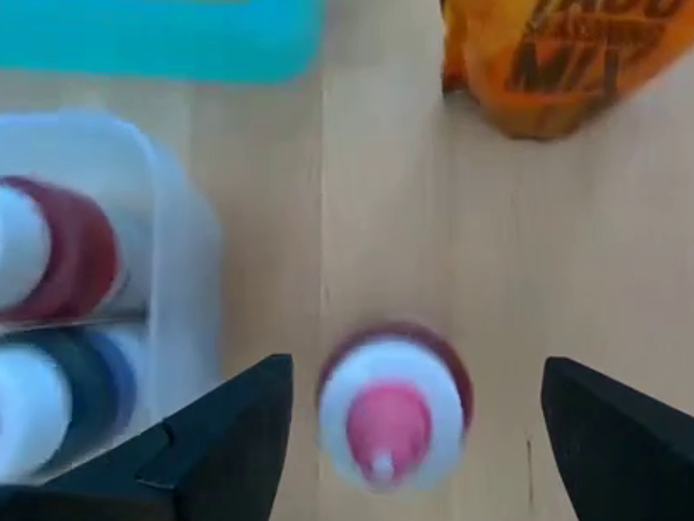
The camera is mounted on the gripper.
camera range to the teal tray @ 69,21 (centimetres): 17
the surface at 350,185 or the taco seasoning packet @ 583,38 in front: taco seasoning packet @ 583,38
front-most of the surface at 139,345, the surface at 434,235: surface at 139,345
distance the taco seasoning packet @ 583,38 to the teal tray @ 69,21 (centimetres): 14
sensor-to-surface at 137,353 distance (centimetres): 15
which nearer the surface at 252,376 vs the surface at 514,257: surface at 252,376
sensor-to-surface at 110,285 distance (centimetres): 14
3D distance between the surface at 514,257 and the surface at 350,185 (centimetres): 6
